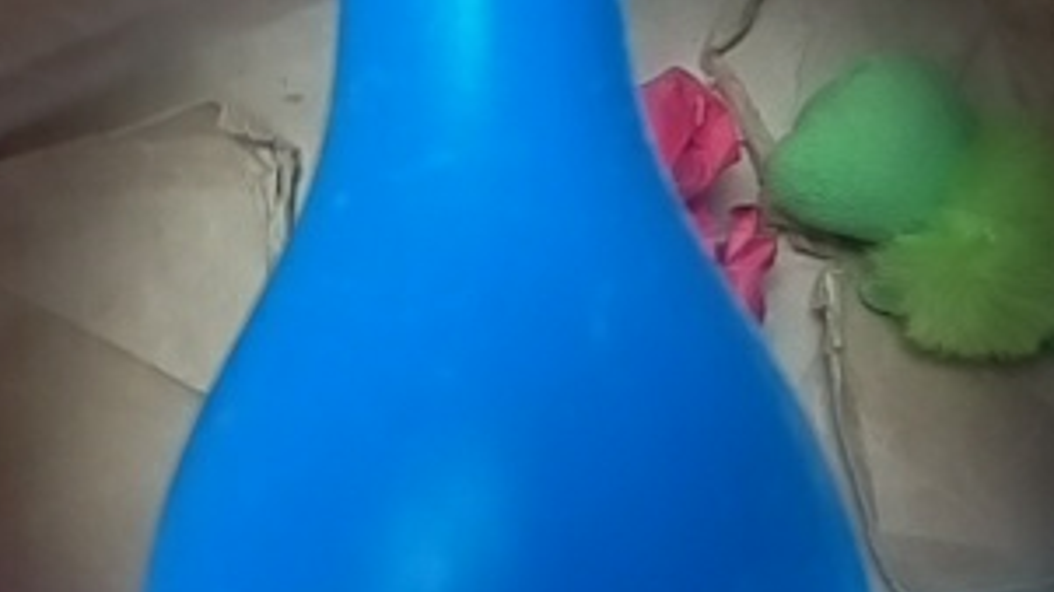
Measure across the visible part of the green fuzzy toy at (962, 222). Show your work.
Real size ≈ 4.4 cm
Endpoints: (904, 332), (1018, 119)
Apparent size = √((1018 − 904)² + (332 − 119)²) = 242 px
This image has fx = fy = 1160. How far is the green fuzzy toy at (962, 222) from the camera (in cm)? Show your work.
Distance = focal length × real size / apparent size = 1160 × 4.4 / 242 = 21.1 cm
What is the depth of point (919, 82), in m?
0.206
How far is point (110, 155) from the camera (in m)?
0.247
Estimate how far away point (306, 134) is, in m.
0.246
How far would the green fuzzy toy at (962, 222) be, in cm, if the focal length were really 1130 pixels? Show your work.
Distance = focal length × real size / apparent size = 1130 × 4.4 / 242 = 20.5 cm
